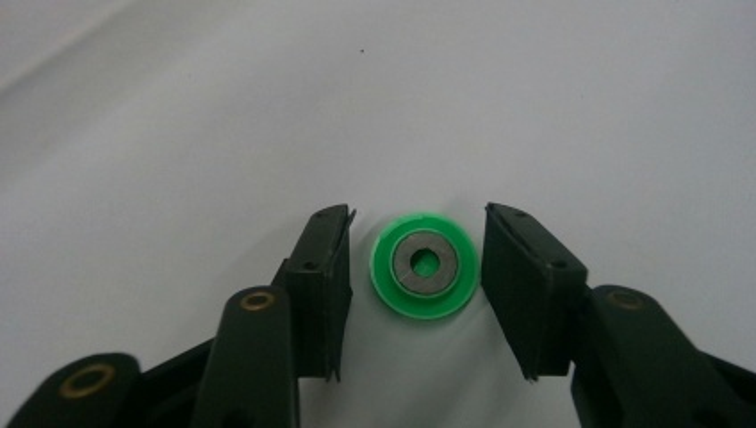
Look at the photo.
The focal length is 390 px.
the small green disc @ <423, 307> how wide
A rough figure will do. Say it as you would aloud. Twenty-nine millimetres.
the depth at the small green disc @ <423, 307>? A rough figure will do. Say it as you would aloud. One hundred three millimetres.
